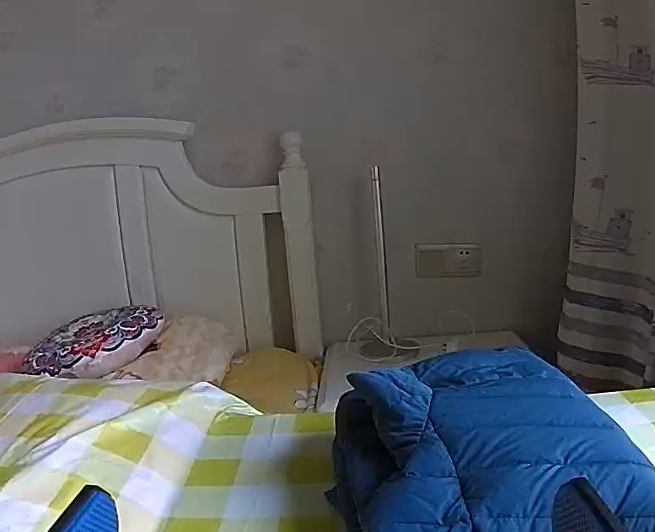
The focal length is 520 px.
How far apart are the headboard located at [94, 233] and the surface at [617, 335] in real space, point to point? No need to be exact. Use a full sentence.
The segment joining the headboard located at [94, 233] and the surface at [617, 335] has a length of 1.3 metres.
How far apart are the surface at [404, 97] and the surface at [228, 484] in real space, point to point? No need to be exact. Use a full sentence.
The segment joining the surface at [404, 97] and the surface at [228, 484] has a length of 1.1 metres.
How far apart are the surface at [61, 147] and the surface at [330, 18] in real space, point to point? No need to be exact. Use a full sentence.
The segment joining the surface at [61, 147] and the surface at [330, 18] has a length of 0.8 metres.
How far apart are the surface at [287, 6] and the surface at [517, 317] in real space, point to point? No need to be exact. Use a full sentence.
The segment joining the surface at [287, 6] and the surface at [517, 317] has a length of 1.0 metres.
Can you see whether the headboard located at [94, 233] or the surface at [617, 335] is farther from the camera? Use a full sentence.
Comparing the headboard located at [94, 233] with the surface at [617, 335], the object at greater depth is the headboard located at [94, 233].
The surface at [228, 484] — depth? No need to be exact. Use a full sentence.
The range from the camera to the surface at [228, 484] is 0.5 metres.
